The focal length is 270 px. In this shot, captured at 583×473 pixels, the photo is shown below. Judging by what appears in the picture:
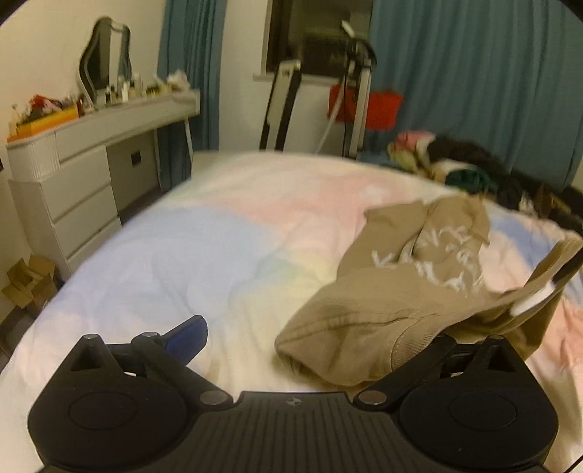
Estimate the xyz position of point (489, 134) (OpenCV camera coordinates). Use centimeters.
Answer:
(123.9, -75.0, 126.1)

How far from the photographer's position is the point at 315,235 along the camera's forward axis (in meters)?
0.41

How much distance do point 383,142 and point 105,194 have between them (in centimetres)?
150.9

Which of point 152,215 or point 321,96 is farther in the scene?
point 321,96

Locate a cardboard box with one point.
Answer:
[29, 287]

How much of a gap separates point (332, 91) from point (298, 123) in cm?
45.0

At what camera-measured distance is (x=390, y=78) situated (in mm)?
1250

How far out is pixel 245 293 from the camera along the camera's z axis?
0.997 feet

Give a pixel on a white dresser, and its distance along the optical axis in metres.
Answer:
(83, 171), 0.805 metres

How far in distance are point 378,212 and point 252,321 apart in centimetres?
31.3

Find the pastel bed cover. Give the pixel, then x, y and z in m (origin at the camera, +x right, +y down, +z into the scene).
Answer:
(204,254), at (-0.118, 0.002, 0.349)

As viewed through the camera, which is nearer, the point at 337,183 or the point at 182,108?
the point at 337,183

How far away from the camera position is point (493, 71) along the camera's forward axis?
101.9cm

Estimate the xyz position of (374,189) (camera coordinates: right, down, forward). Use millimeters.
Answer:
(176, -140, 564)

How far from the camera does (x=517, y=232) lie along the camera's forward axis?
0.50 m

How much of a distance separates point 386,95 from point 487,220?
2.822ft

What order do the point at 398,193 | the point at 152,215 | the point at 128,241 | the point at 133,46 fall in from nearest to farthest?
1. the point at 128,241
2. the point at 152,215
3. the point at 398,193
4. the point at 133,46

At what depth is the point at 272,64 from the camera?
1.48 meters

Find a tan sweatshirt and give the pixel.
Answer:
[407, 291]

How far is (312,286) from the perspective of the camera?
325 mm

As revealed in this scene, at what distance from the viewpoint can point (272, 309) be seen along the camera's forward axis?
290 mm
